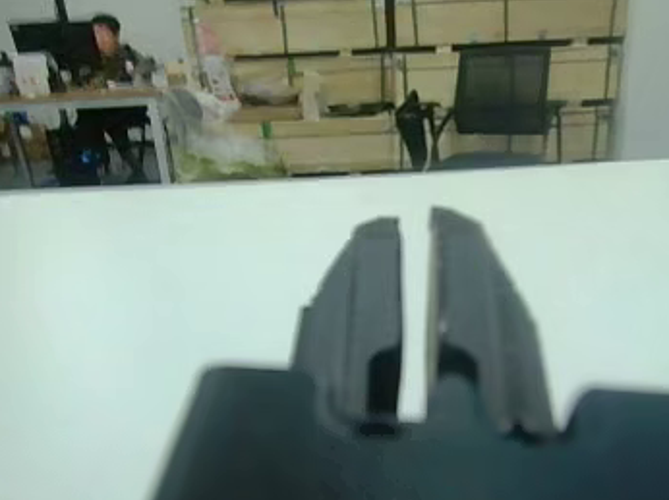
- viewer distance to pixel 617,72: 221.9 cm
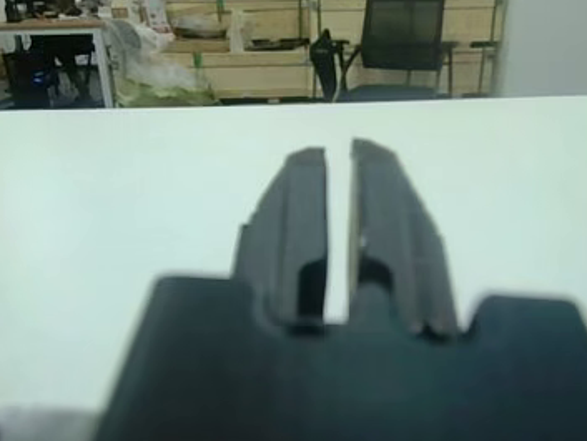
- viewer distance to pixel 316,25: 243.0 cm
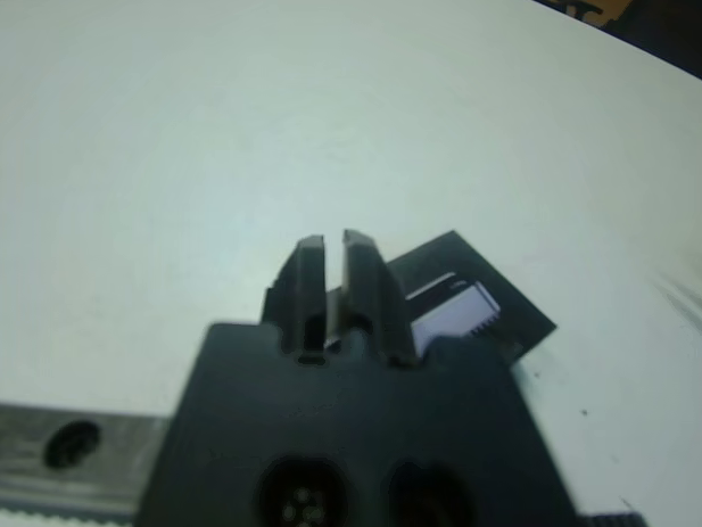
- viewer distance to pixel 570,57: 39.6 cm
